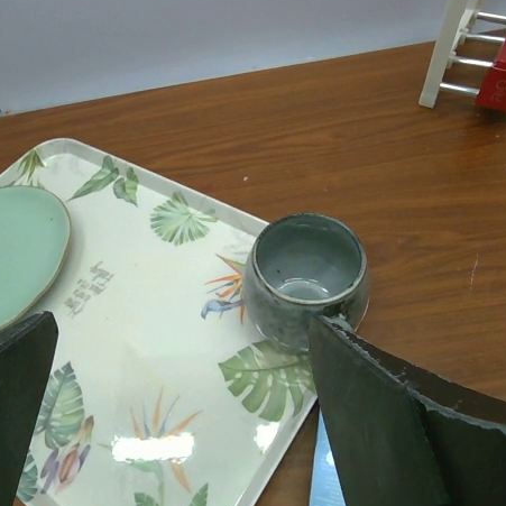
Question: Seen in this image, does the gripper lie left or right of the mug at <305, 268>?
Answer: left

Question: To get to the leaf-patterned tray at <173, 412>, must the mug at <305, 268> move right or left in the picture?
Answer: left

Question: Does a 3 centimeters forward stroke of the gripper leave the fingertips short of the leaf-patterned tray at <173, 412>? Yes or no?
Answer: yes

